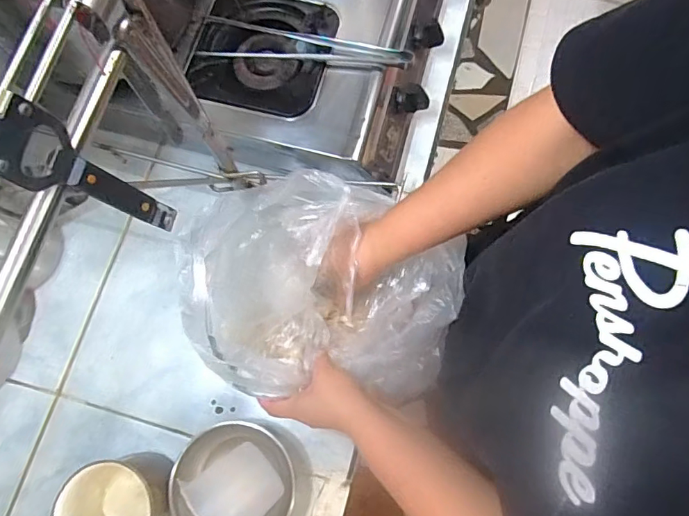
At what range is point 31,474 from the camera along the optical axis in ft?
2.034

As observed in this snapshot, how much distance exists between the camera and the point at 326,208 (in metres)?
0.537

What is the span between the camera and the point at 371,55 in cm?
62.2

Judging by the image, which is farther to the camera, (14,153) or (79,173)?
(79,173)

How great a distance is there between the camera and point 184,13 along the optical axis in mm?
643

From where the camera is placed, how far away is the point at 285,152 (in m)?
0.631

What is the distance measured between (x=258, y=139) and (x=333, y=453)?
1.358ft

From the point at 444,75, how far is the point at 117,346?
62.1 centimetres

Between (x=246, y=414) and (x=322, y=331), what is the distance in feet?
0.598

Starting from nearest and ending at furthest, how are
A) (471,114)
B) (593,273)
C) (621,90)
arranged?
(593,273) < (621,90) < (471,114)

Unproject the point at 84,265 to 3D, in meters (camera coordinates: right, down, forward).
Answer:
(-0.362, 0.010, 0.671)

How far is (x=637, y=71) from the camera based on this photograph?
29.4cm

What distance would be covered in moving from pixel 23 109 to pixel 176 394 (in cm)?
47.5

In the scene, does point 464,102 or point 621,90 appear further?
point 464,102

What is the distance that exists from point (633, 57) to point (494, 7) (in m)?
1.595

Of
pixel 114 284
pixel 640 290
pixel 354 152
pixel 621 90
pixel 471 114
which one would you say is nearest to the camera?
pixel 640 290

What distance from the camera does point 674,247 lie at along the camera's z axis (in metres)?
0.223

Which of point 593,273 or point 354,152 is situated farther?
point 354,152

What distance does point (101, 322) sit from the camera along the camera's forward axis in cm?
66.3

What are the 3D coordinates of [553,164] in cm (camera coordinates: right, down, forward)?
(16.7, -7.5, 38.5)

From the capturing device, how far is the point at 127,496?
58.3 centimetres

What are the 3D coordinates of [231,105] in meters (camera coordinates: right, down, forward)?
(-0.146, -0.197, 0.621)

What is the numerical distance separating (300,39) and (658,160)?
512 mm
